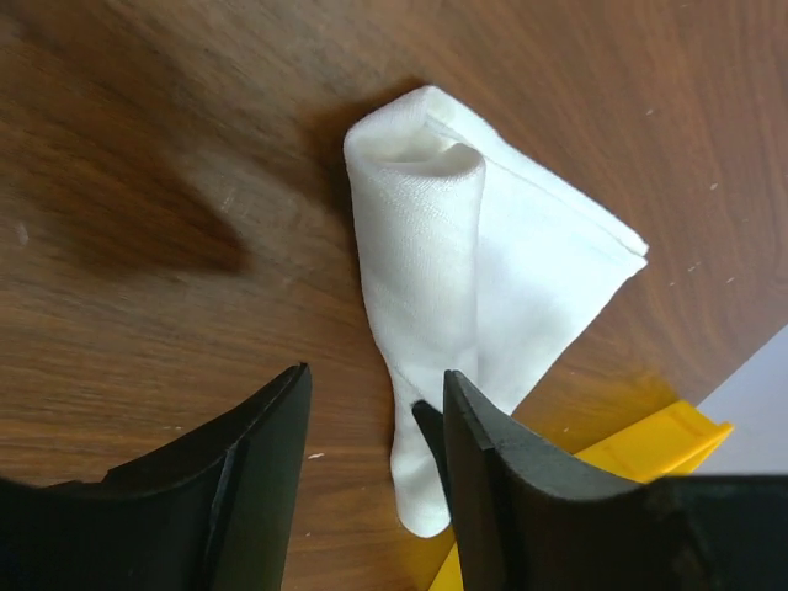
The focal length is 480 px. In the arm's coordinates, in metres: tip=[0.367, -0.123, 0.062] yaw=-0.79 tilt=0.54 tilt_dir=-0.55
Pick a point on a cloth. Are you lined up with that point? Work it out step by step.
Cloth: at (490, 261)
Going straight down, the gripper lands at: (314, 290)
Gap right in the picture ~ 0.082 m
Gap up in the picture ~ -0.014 m, after correcting for the viewing angle (in raw pixels, the point is above the landing spot)
Picture right, in the arm's axes = (cos(yaw), sin(yaw)) = (cos(-0.79), sin(-0.79)) = (0.704, -0.710)
Picture up, in the arm's axes = (-sin(yaw), cos(yaw)) = (0.710, 0.704)
Move = gap right * picture right + gap up * picture up = 0.082 * (0.704, -0.710) + (-0.014) * (0.710, 0.704) = (0.048, -0.068) m
New position = tip + move = (0.367, -0.123) + (0.048, -0.068) = (0.415, -0.191) m
Distance to move = sqrt(0.048**2 + (-0.068)**2) = 0.083 m
Lined up (within 0.02 m)? 0.083 >= 0.02, so no
